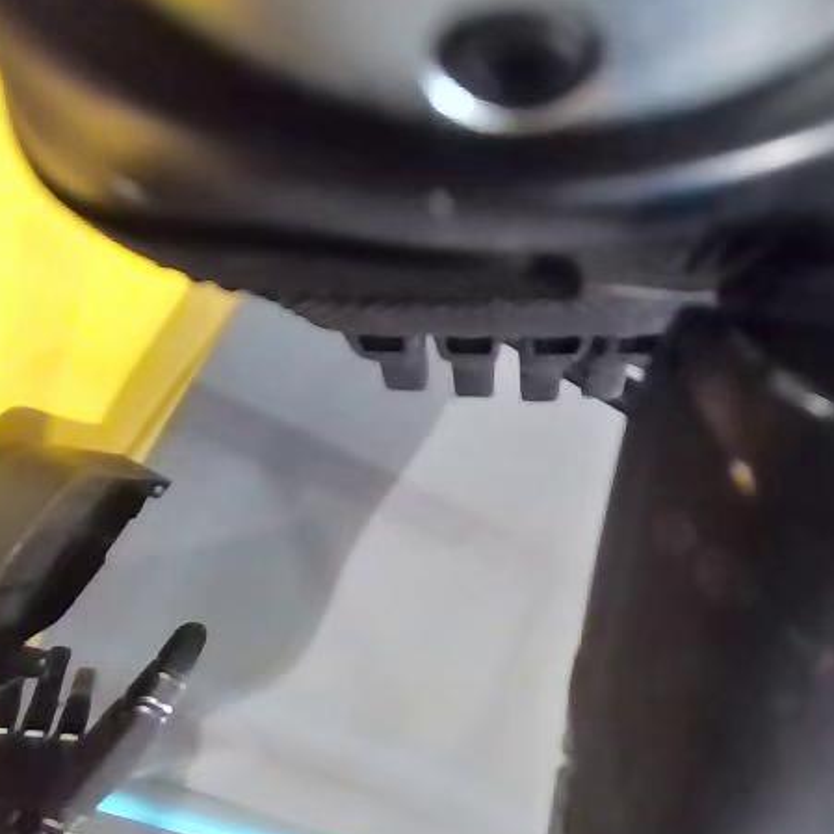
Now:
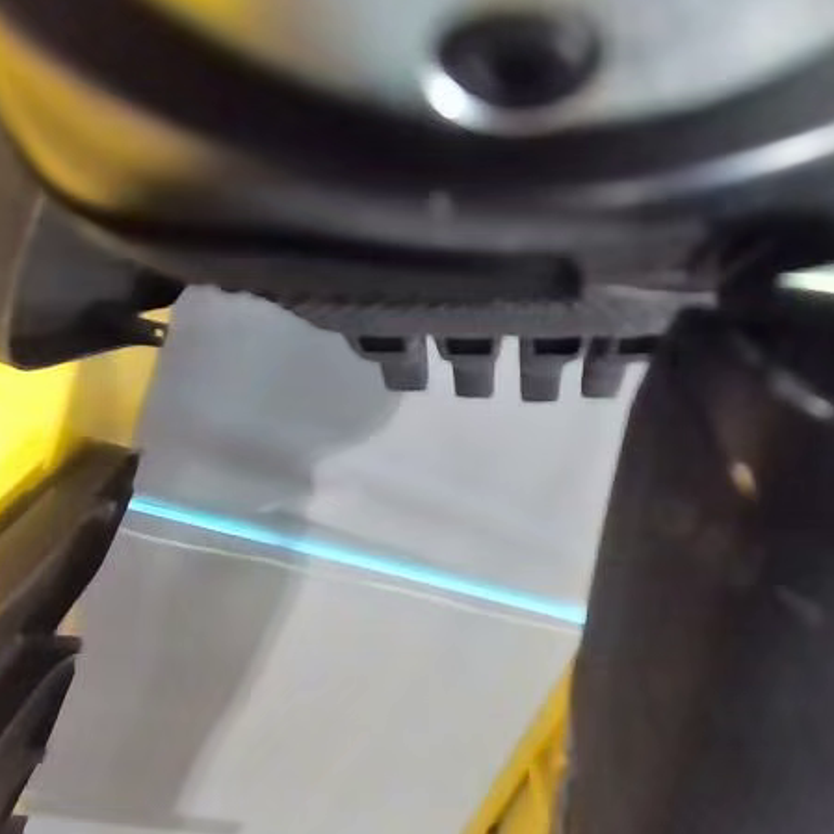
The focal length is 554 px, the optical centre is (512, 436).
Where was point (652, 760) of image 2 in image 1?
on the gripper
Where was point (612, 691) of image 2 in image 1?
on the gripper
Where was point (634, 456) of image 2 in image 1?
on the gripper
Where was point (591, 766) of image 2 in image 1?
on the gripper
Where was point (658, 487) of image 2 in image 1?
on the gripper
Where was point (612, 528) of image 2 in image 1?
on the gripper
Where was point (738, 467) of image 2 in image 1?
on the gripper
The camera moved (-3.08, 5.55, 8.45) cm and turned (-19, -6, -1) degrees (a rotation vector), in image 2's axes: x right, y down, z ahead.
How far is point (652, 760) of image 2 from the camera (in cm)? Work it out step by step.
In image 1: it moves with the camera, so can't triangulate
Estimated depth ≈ 5.8 cm
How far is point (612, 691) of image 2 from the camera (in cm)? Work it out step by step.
In image 1: it moves with the camera, so can't triangulate
Estimated depth ≈ 6.2 cm
